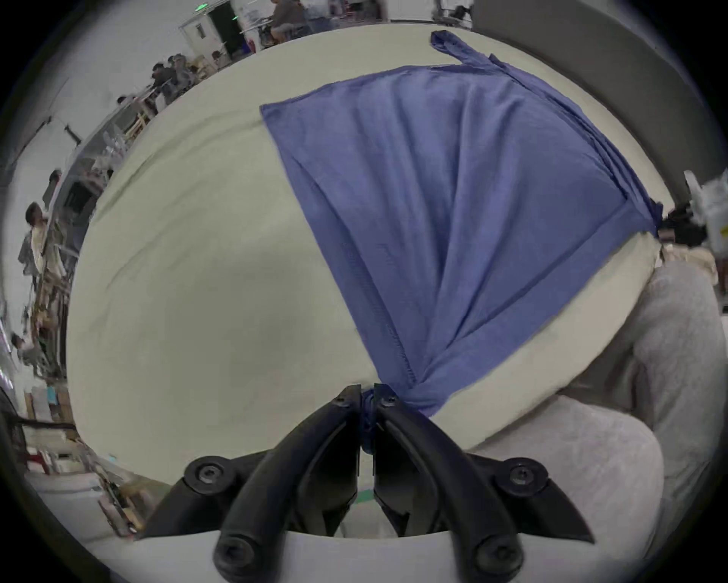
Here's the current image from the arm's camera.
depth from camera for point x=231, y=240
Use inches. -> 6.4
Checking: how far is point x=285, y=114 from my camera right now? Use inches. -> 7.4
What's the distance to point x=257, y=141 from the camera position? Use inches. -> 7.2
Estimate how far point x=236, y=131 lies from point x=231, y=240 in the physical scene. Use inches. -> 6.8
Which is further off, point x=236, y=131 or point x=185, y=257? -> point x=236, y=131
From the camera's point of view, is point x=262, y=180 more than 12 inches away? -> no
What is the distance between the camera and point x=220, y=179? Use inches. -> 6.9
What distance separates point x=257, y=141 from point x=262, y=180? Use inches. -> 2.7
